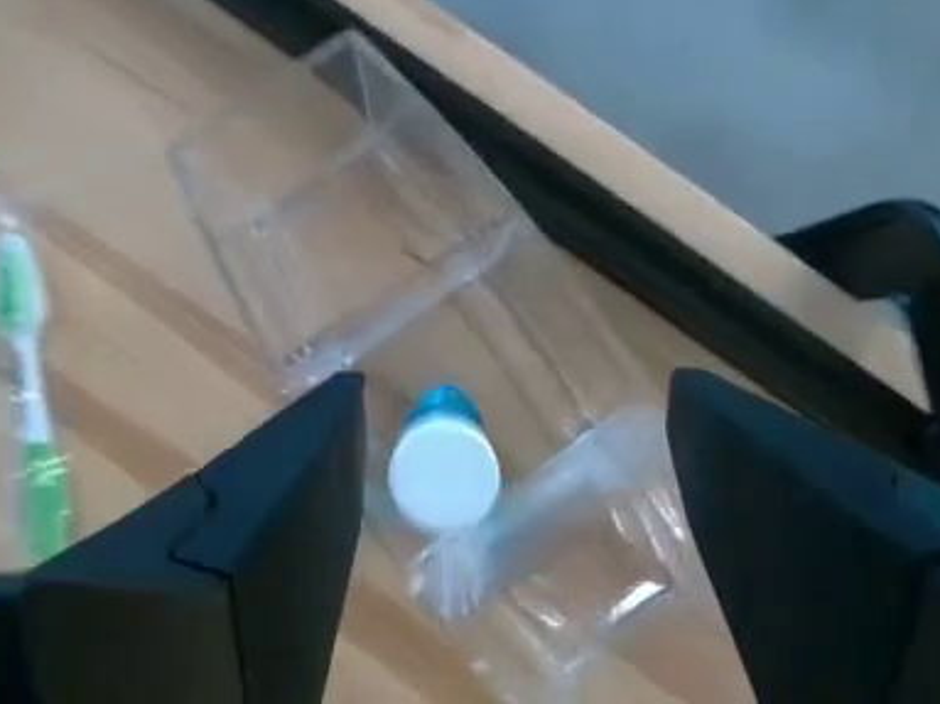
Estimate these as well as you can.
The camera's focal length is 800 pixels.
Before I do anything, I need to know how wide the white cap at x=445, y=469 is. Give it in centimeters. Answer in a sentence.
Side to side, the width of the white cap at x=445, y=469 is about 2.2 centimeters.
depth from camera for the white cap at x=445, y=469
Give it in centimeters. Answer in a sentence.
The picture puts the white cap at x=445, y=469 at a depth of 15.8 centimeters.
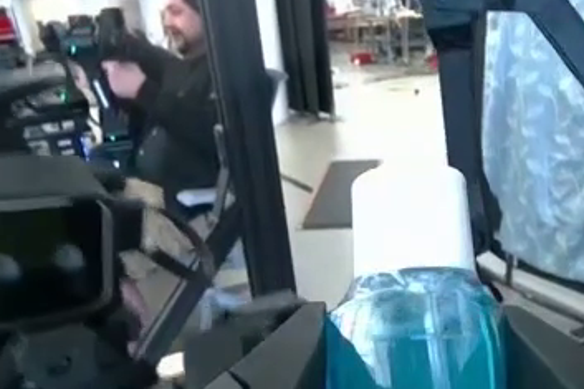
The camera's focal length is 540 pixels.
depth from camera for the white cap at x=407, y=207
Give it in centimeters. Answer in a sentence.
The picture puts the white cap at x=407, y=207 at a depth of 10.0 centimeters.
